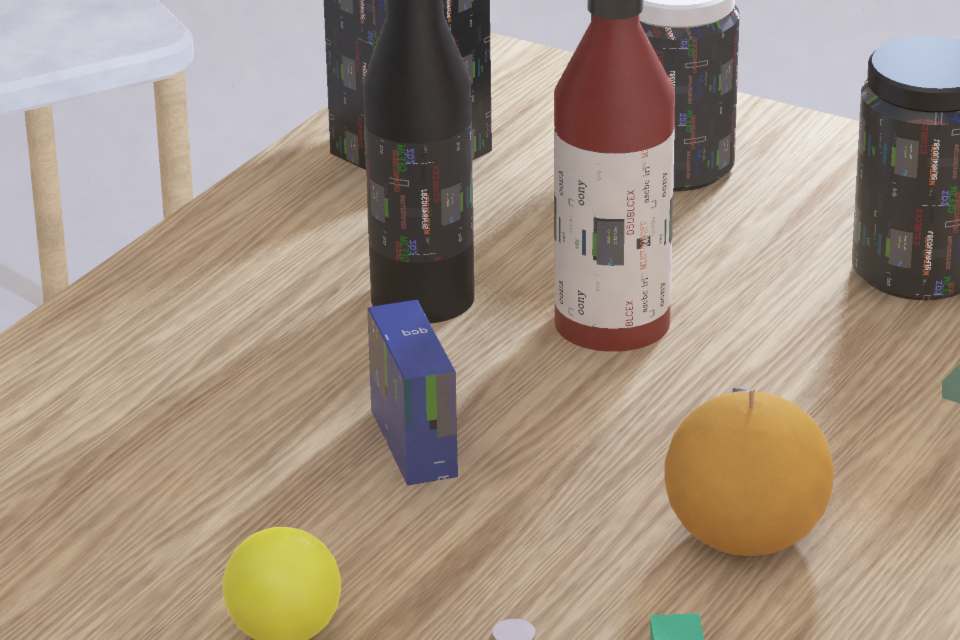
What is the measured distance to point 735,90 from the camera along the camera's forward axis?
183.4cm

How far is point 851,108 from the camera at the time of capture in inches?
138.04

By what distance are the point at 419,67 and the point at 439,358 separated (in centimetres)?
18.1

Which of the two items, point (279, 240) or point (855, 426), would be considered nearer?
point (855, 426)

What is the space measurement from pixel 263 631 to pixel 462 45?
53.0 cm

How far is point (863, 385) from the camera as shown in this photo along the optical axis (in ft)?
5.403

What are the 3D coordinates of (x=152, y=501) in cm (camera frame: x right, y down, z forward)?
(-17.0, 9.4, 155.8)

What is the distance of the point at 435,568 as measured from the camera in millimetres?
1502

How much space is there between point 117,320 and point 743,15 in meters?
2.118

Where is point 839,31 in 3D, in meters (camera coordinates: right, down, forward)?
(0.441, -0.354, 3.690)

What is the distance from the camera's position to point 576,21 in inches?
146.69

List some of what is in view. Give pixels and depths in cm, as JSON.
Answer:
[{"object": "box", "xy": [413, 392], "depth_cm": 153.9}, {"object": "ball", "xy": [281, 585], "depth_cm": 141.4}]

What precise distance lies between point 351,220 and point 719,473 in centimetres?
42.6

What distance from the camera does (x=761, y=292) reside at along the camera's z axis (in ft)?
5.698

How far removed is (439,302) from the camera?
1.706 metres

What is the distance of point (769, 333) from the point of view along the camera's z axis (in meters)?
1.697

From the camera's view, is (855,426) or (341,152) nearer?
(855,426)

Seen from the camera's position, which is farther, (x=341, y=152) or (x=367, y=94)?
(x=341, y=152)
